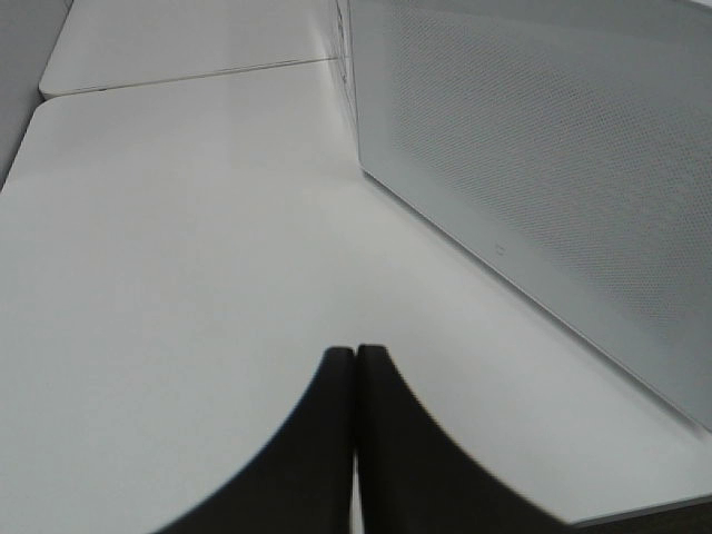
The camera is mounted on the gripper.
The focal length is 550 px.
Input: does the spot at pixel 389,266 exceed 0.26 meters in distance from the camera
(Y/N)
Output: Y.
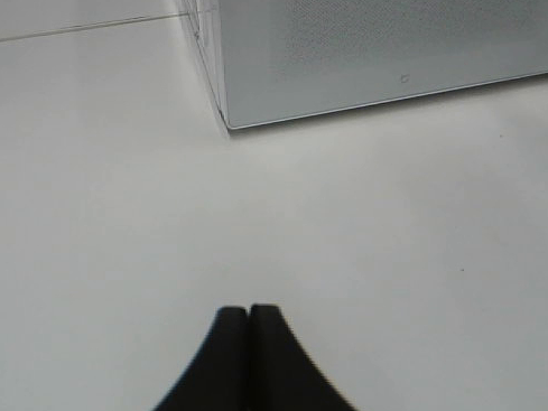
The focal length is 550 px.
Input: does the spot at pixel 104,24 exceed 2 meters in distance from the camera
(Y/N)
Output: N.
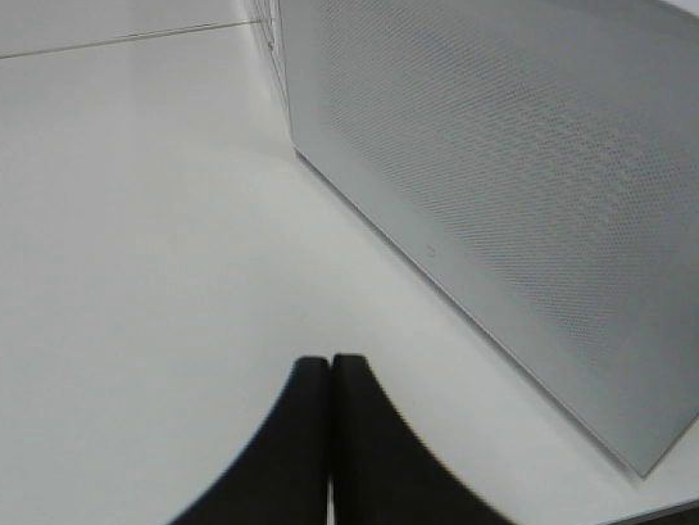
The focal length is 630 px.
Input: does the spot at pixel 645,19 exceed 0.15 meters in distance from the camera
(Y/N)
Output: Y.
